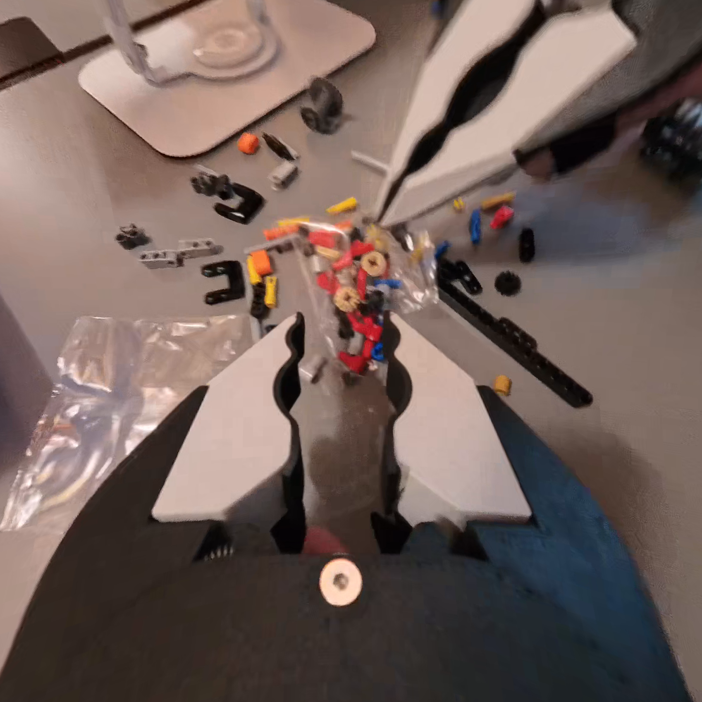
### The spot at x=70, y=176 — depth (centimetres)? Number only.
23.8

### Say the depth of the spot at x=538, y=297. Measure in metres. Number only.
0.196

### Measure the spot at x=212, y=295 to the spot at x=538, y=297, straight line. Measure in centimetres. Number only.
18.8

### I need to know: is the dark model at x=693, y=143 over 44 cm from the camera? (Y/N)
N

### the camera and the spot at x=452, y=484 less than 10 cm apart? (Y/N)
Y

